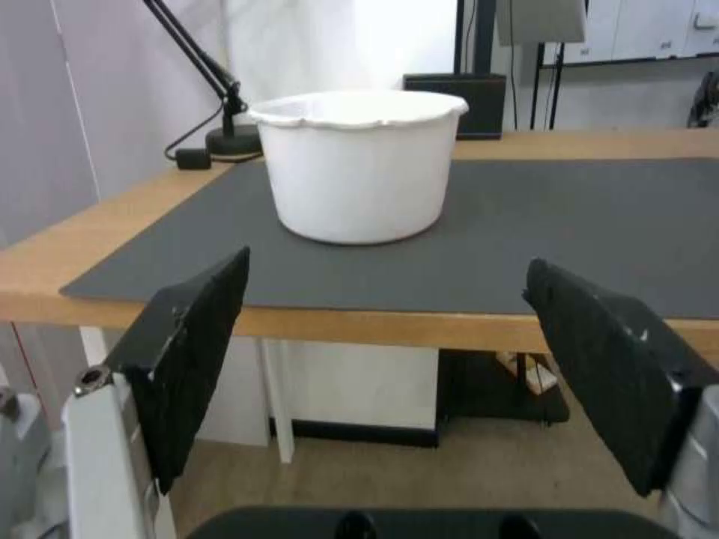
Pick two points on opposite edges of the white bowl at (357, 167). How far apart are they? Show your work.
Real size ≈ 18.6 cm
Opposite edges: (268, 167), (449, 167)
Size in pixels = 449 - 268 = 181 px
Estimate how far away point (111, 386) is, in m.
0.075
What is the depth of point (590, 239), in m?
0.360
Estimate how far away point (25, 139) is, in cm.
78.2
